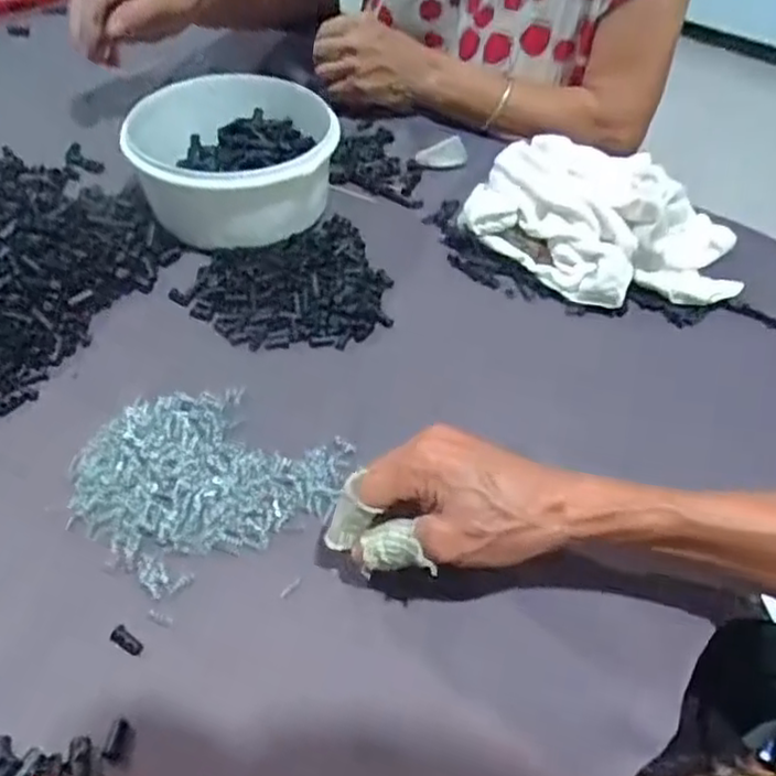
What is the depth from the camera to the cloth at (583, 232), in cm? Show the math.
Opposite edges: (503, 148), (727, 300)
Physical span parallel to the image plane ~ 20.6 cm
Apparent span = sqrt((727 - 503)**2 + (300 - 148)**2) = 271 px
Focal length ~ 750 px
Distance from the camera = focal length * physical span / apparent span = 750 * 20.6 / 271 = 57.0 cm
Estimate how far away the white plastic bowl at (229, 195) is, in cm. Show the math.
Opposite edges: (119, 144), (338, 144)
Physical span parallel to the image plane ~ 17.5 cm
Apparent span = 338 - 119 = 219 px
Distance from the camera = focal length * physical span / apparent span = 750 * 17.5 / 219 = 59.9 cm
